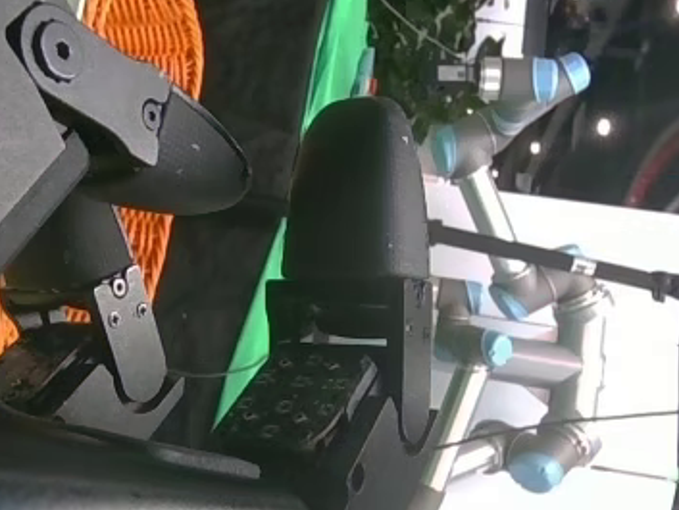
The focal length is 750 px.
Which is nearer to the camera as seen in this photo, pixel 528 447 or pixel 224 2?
pixel 224 2

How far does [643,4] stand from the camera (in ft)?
18.503

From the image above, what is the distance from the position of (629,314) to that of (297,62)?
4.716 ft

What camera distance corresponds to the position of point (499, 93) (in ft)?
4.427

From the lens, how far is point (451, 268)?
6.954 feet

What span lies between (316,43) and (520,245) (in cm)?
40.8

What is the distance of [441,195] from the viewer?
85.45 inches

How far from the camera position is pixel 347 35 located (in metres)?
1.392

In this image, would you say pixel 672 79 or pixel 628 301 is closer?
pixel 628 301

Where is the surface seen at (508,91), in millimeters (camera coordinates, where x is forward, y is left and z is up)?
(1341, -295, 283)

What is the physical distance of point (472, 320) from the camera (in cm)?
164.9

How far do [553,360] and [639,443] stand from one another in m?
0.420

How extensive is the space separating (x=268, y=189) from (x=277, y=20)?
0.830 ft

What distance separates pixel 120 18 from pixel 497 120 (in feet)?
3.784

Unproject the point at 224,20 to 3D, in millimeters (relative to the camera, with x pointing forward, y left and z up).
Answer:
(1100, 166, 334)

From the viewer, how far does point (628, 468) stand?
1.980m

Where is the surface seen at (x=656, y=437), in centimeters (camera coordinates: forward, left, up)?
(199.5, -85.9, -49.6)

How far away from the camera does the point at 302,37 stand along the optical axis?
1.097 metres

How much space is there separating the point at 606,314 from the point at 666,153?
3.929m

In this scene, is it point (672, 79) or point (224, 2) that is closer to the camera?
point (224, 2)

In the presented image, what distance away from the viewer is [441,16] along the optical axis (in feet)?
14.825

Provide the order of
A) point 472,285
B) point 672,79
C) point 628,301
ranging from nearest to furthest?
point 472,285
point 628,301
point 672,79

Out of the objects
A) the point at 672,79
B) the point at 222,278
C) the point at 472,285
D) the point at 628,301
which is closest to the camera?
the point at 222,278
